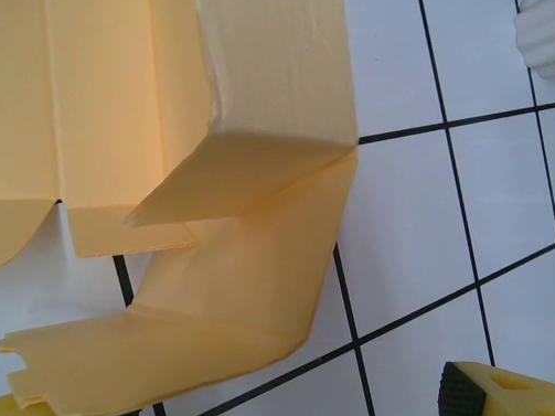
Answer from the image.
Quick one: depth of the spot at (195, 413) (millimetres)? It's roughly 174 mm from the lens.
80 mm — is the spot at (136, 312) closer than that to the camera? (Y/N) N.
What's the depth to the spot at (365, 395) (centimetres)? I'd say 21.8 cm.
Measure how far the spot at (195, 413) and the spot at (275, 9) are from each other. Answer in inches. 6.1 in or so.
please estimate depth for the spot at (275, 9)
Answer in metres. It's 0.082 m away.
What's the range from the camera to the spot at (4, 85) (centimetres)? I'd estimate 15.1 cm.
